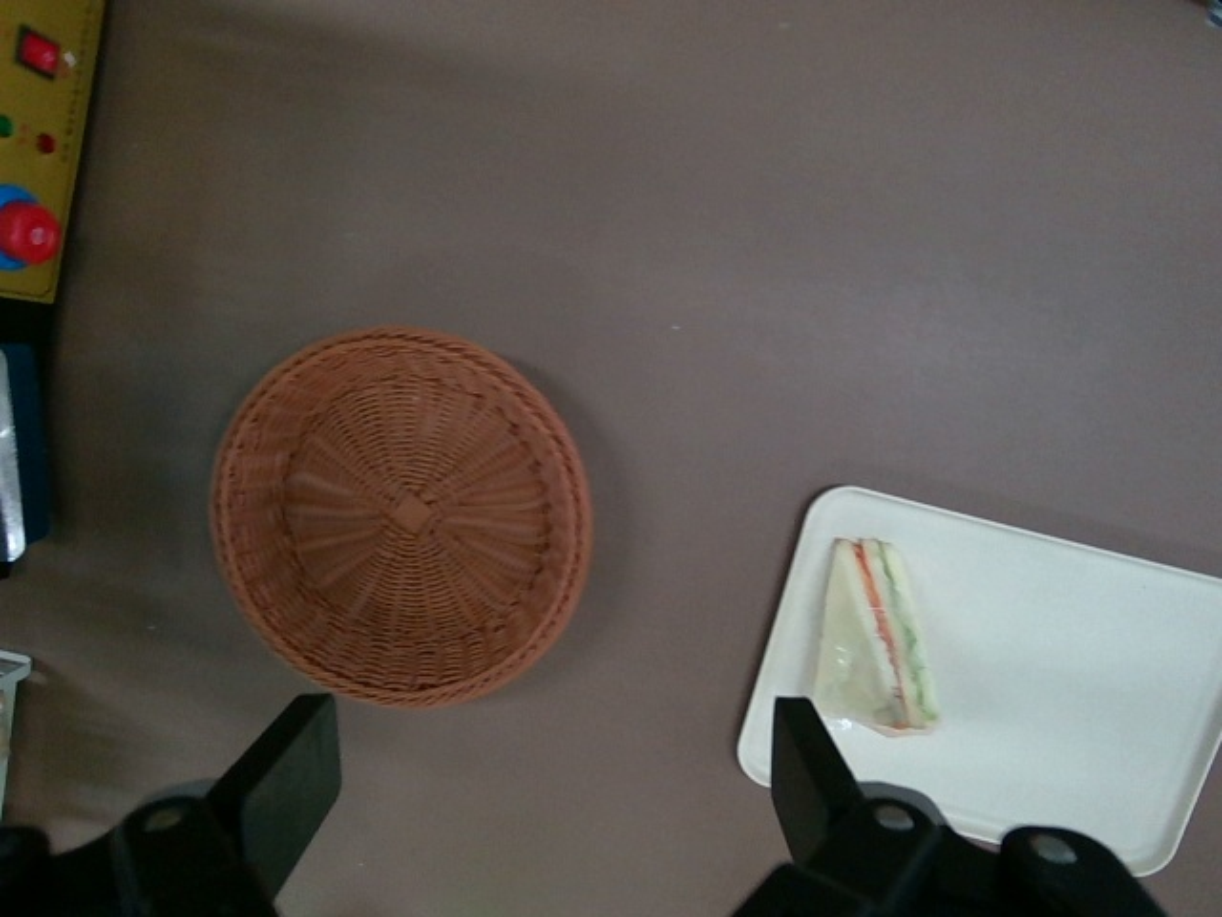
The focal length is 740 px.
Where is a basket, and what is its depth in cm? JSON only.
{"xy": [401, 491], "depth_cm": 59.5}
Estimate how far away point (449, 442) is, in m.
0.59
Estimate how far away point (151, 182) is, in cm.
58.4
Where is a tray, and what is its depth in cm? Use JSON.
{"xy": [1075, 654], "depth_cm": 60.2}
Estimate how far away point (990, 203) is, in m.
0.56
